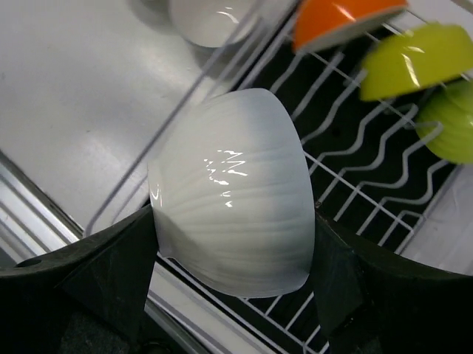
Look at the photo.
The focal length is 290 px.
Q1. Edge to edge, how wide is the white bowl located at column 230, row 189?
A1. Best guess: 0.071m.

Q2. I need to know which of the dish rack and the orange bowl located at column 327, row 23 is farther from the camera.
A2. The more distant is the dish rack.

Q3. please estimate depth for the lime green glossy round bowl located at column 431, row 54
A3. Around 0.257m.

